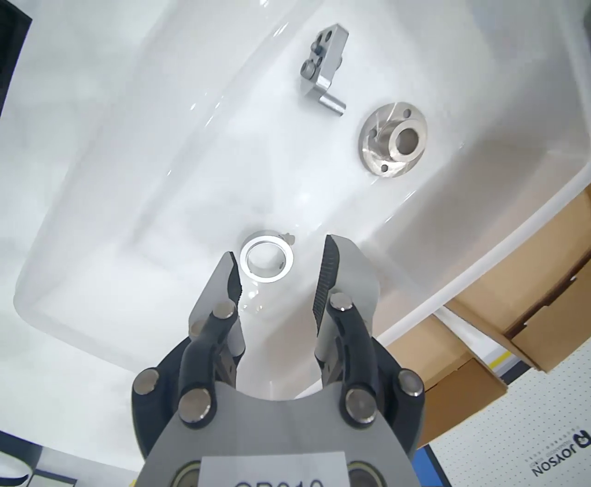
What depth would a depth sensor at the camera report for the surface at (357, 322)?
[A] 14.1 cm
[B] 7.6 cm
B
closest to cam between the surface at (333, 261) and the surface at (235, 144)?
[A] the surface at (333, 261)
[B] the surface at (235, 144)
A
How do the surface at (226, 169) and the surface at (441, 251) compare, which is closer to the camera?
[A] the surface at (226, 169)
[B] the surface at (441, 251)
B
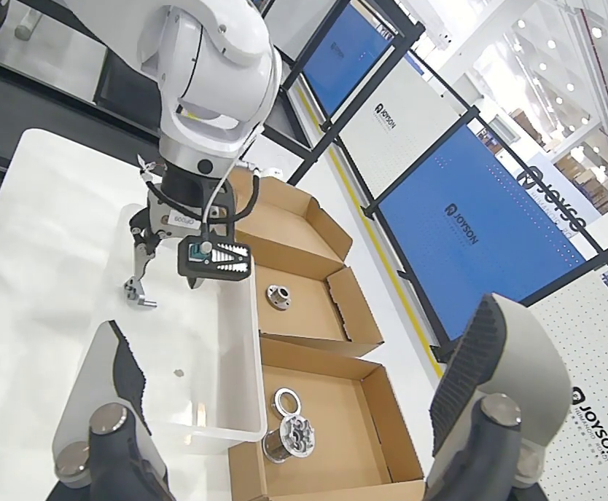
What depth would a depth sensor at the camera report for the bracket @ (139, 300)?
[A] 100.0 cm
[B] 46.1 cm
B
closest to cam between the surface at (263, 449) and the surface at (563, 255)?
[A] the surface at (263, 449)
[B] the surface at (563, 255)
A
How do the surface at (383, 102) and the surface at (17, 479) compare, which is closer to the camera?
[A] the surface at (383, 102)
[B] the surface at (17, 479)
B
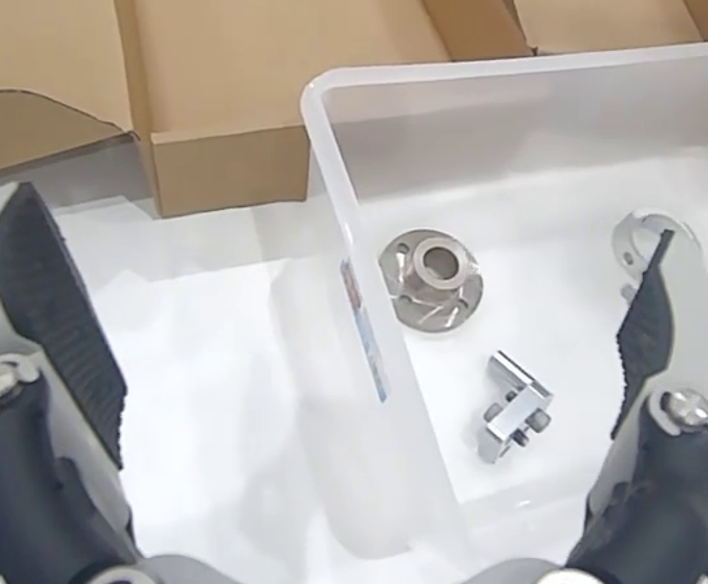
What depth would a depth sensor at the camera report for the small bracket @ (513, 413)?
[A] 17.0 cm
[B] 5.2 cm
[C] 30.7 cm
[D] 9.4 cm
C
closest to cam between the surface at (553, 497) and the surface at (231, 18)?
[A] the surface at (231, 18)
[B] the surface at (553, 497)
B
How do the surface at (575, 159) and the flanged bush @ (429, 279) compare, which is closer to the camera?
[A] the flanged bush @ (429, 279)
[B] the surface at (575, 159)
A
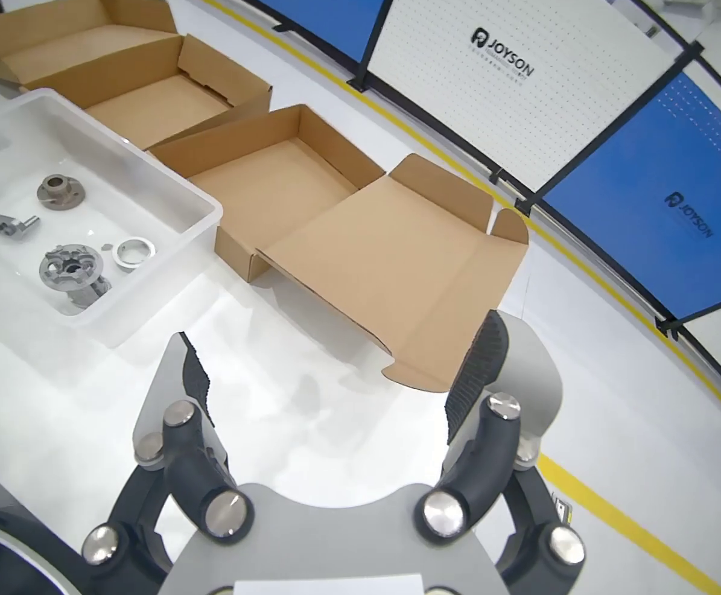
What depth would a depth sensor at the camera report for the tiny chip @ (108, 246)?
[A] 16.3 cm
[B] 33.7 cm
B
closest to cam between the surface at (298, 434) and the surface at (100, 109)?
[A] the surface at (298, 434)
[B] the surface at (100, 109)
A
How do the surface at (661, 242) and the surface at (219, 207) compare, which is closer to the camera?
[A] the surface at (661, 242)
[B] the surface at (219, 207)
B
